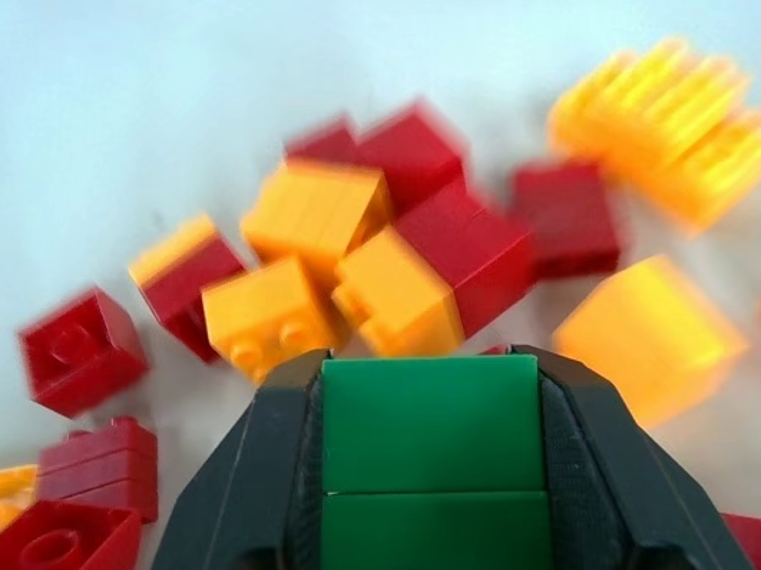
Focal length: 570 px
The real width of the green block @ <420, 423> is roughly two centimetres.
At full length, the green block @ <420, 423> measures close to three centimetres.
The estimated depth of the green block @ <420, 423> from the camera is eight centimetres.
